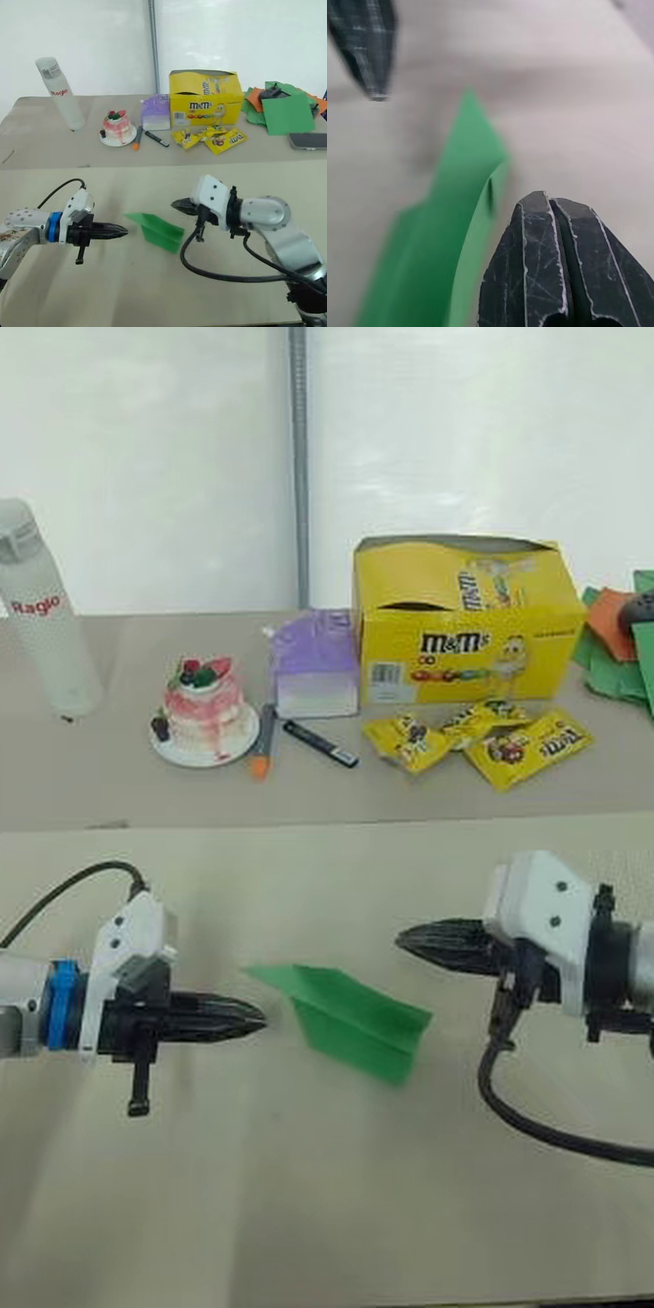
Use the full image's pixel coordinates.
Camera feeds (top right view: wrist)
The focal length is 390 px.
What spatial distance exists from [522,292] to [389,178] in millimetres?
159

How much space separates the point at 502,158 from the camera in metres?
0.22

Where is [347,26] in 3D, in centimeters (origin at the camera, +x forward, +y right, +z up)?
(18.9, -6.8, 6.5)

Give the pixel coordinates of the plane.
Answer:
(432, 261)

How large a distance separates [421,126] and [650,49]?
221 millimetres

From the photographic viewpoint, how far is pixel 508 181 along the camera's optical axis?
0.21 m

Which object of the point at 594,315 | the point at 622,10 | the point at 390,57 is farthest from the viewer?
the point at 622,10

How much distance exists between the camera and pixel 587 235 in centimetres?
7.2

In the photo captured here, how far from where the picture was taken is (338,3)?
7.51 inches

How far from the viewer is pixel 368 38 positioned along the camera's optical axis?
0.19 m

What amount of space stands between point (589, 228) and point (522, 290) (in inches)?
0.78

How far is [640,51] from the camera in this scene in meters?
0.32

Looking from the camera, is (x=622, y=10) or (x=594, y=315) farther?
(x=622, y=10)

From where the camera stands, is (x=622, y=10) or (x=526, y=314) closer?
(x=526, y=314)

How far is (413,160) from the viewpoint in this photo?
217 mm

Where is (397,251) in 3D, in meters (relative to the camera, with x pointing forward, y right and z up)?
(0.184, -0.043, -0.041)

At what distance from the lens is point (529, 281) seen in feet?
0.21

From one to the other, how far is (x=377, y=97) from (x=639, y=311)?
165 mm
